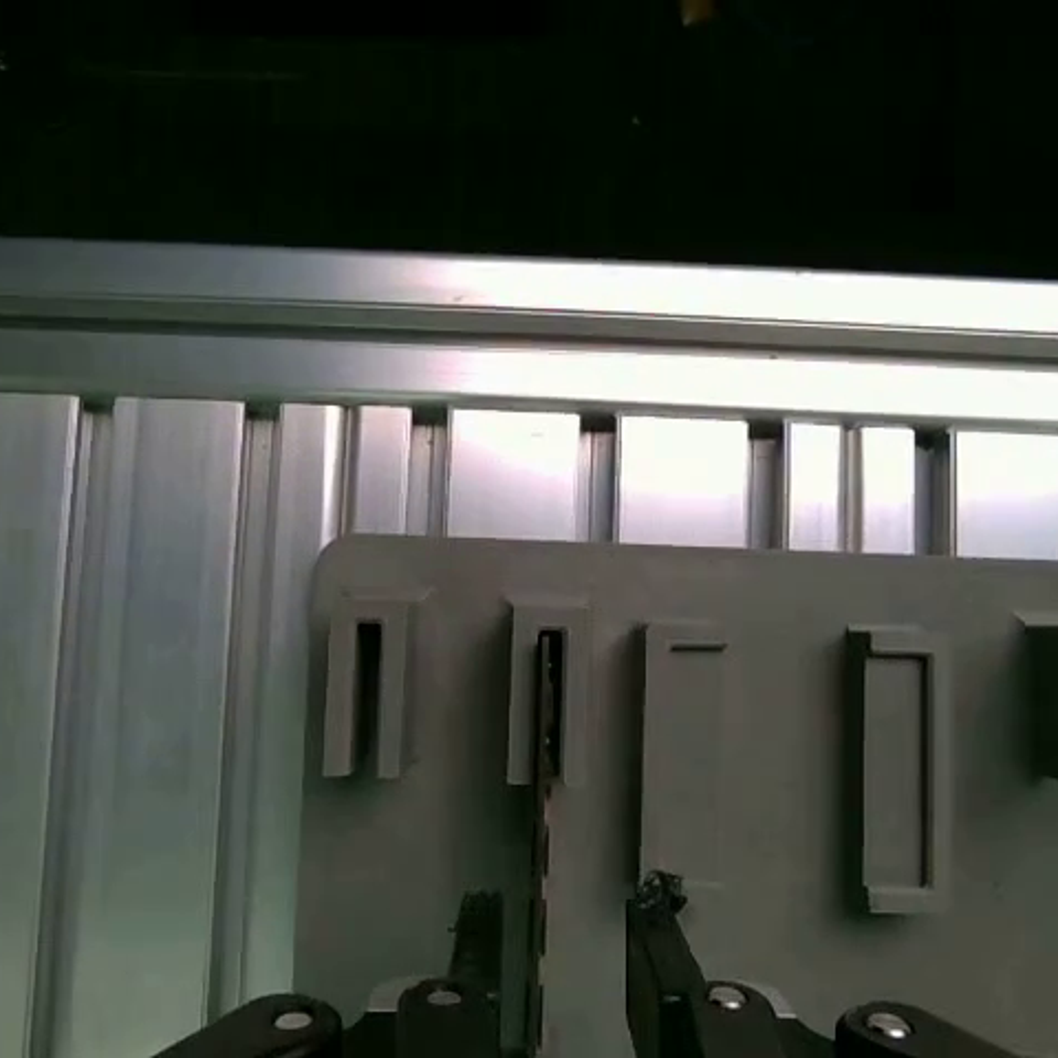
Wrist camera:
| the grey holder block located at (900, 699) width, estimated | 2.0 centimeters. |
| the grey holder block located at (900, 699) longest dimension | 5.9 centimeters. |
